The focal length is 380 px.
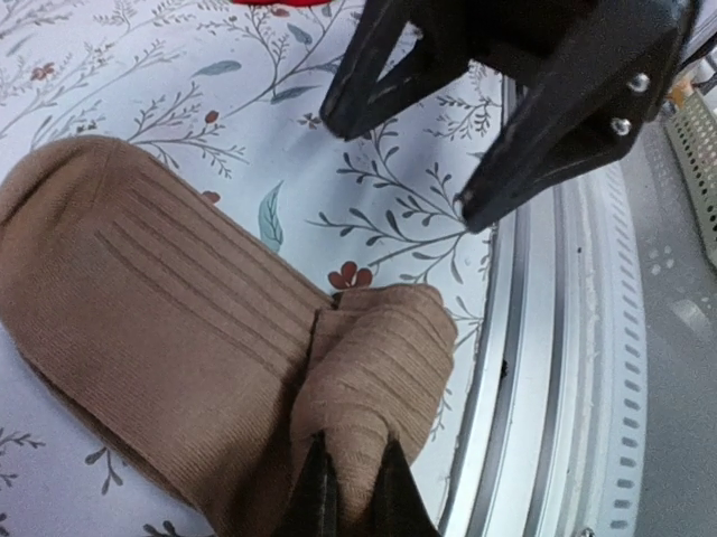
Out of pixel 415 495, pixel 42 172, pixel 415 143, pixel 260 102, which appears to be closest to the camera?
pixel 415 495

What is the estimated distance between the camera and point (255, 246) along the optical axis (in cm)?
12.2

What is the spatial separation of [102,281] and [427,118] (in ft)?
0.571

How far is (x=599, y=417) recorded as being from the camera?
15.1 centimetres

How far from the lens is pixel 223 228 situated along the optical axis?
11.9 centimetres

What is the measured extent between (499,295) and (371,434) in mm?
103

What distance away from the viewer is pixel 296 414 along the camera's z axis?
89 mm

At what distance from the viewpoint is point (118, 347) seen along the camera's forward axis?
0.087m

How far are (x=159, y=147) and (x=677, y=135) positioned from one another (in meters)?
0.598

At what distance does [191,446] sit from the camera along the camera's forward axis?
82 mm

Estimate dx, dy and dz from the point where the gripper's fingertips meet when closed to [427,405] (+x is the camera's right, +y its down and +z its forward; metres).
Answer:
(0.019, -0.014, 0.003)

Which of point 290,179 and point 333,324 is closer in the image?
point 333,324

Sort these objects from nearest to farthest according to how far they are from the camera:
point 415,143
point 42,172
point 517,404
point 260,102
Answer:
point 42,172 < point 517,404 < point 260,102 < point 415,143

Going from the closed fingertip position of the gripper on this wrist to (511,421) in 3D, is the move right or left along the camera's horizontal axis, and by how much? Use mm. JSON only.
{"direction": "right", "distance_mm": 63}

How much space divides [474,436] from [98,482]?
0.130m

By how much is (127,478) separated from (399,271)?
4.75 inches

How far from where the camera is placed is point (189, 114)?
0.146 metres

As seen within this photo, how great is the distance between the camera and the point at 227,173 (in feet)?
0.461

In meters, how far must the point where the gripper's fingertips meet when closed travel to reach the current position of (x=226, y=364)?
0.043

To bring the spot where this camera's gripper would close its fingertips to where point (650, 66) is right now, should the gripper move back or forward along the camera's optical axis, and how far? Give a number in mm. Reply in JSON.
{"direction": "back", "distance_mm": 29}

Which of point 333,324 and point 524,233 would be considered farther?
point 524,233

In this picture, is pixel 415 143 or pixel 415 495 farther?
pixel 415 143

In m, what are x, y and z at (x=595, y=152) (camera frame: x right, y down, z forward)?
(0.077, -0.035, 0.102)

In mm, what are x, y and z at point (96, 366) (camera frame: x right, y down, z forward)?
(-68, 27, 82)

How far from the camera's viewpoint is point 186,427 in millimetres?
84

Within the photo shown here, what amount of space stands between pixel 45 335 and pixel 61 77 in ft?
0.437

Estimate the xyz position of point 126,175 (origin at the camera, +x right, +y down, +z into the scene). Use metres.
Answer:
(-0.076, -0.029, 0.109)
